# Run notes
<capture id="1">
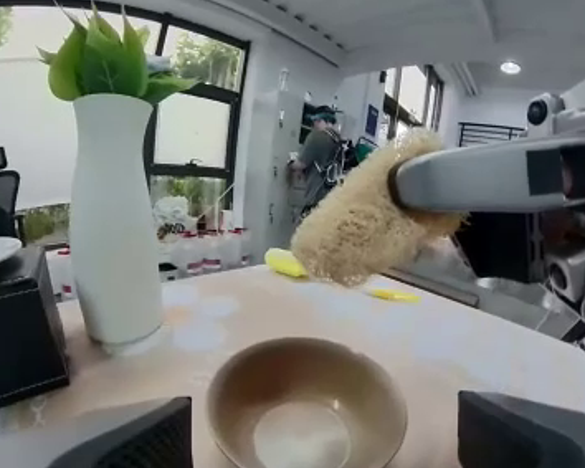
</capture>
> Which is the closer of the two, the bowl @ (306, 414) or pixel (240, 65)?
Looks like the bowl @ (306, 414).
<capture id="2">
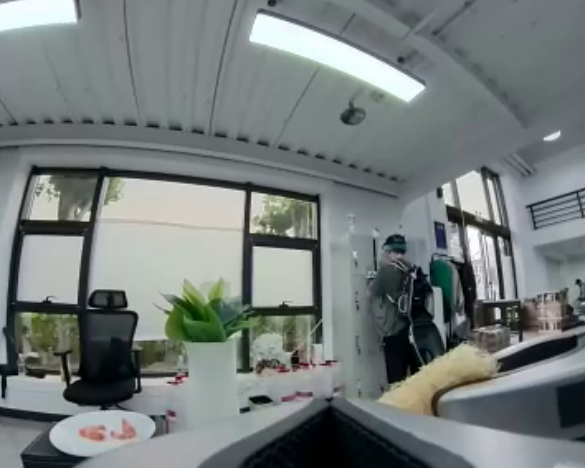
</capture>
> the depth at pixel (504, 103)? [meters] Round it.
Depth: 1.7 m.
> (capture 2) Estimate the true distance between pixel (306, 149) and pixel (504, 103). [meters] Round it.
roughly 2.2 m
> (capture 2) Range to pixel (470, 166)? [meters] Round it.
Approximately 2.6 m.
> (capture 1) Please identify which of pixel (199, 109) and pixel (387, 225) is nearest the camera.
It looks like pixel (387, 225) is nearer.
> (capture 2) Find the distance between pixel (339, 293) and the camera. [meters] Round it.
The depth is 2.6 m.
